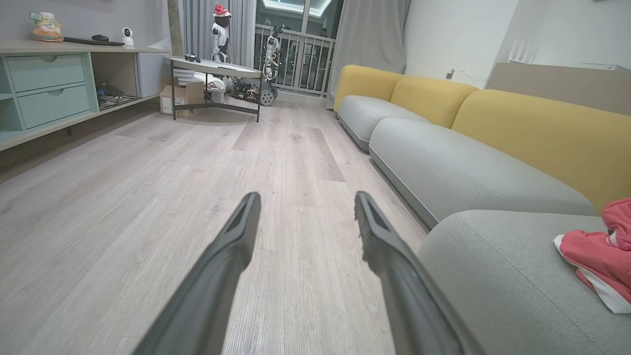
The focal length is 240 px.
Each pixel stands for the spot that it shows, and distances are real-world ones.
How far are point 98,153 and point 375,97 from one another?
2.58 m

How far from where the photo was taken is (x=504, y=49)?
5.959 feet

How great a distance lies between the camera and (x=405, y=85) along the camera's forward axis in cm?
257.0

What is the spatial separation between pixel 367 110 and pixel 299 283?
1.58 meters

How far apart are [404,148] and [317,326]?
3.371ft

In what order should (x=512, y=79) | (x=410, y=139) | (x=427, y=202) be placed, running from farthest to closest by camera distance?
1. (x=512, y=79)
2. (x=410, y=139)
3. (x=427, y=202)

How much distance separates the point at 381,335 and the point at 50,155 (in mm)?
1665

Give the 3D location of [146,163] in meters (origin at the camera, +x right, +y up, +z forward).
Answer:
(-0.868, 0.027, 1.240)

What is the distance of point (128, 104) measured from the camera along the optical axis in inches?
62.34

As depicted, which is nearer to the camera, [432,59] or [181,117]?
[181,117]

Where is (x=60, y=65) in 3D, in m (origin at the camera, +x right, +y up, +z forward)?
(-1.165, 0.475, 1.045)

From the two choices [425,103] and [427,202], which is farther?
[425,103]

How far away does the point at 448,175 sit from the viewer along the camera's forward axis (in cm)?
98.9

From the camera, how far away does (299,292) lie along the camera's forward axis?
0.70 m

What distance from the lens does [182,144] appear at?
5.052ft

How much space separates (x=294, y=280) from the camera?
0.74 meters

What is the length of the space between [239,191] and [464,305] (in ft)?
3.12

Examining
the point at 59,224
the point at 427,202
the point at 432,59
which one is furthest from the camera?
the point at 432,59

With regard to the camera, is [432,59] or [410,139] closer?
[410,139]

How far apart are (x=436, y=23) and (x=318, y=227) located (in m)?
2.86

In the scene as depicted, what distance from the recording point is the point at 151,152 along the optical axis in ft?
4.47

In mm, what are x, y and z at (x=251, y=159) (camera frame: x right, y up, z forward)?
(-390, 58, 1504)

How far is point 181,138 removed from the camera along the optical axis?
1.61 m
